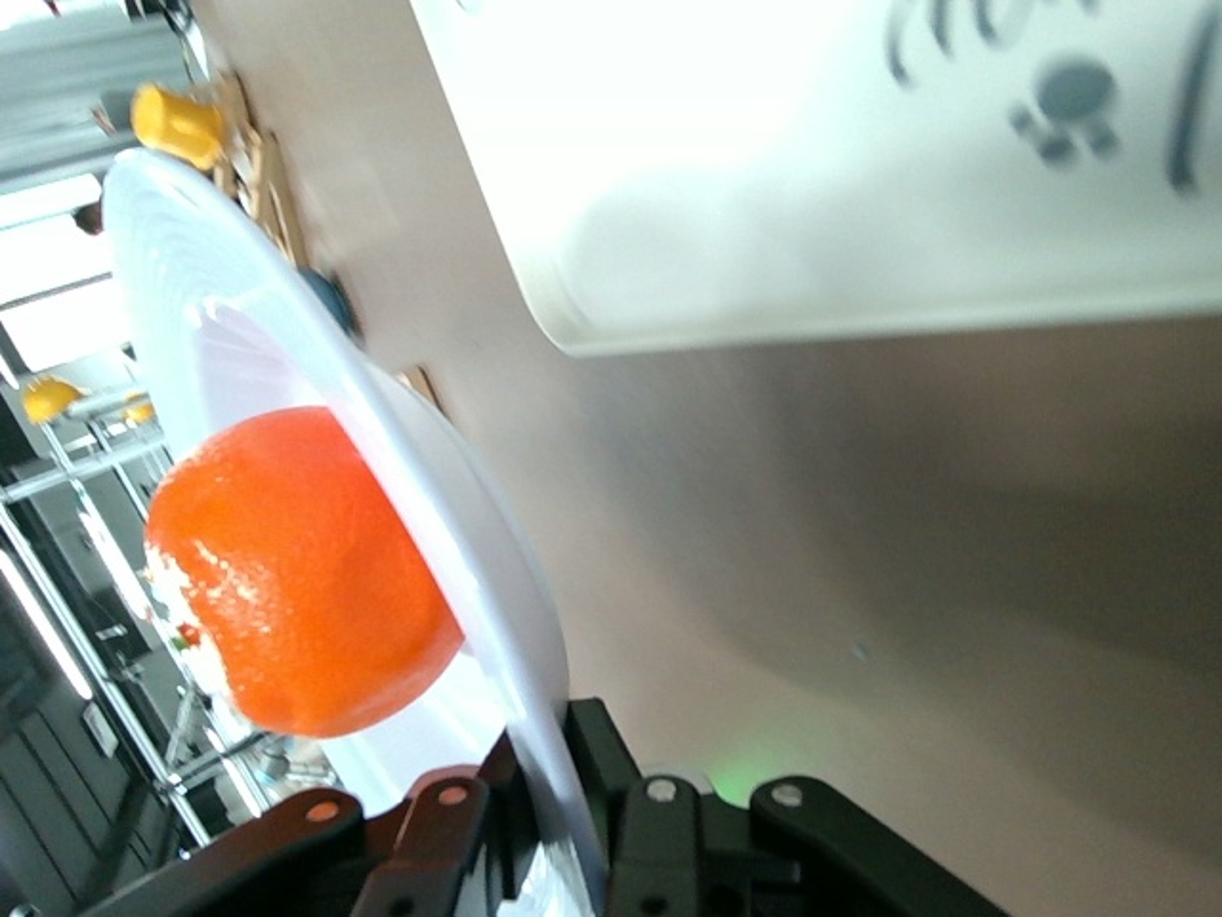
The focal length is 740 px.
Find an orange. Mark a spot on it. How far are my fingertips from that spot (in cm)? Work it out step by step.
Where the fingertips would meet: at (566, 730), depth ≈ 16.4 cm
Orange: at (277, 535), depth ≈ 14.3 cm
Ahead = object depth - fingertip depth = 14.3 - 16.4 = -2.1 cm
Right of the fingertips ≈ -5.5 cm
Down from the fingertips ≈ -4.5 cm
Straight-line distance = √(ahead² + right² + down²) = √((-2.1)² + (-5.5)² + (-4.5)²) = 7.4 cm
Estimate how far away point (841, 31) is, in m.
0.177
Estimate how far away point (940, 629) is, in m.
0.243
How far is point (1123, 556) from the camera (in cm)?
17.7
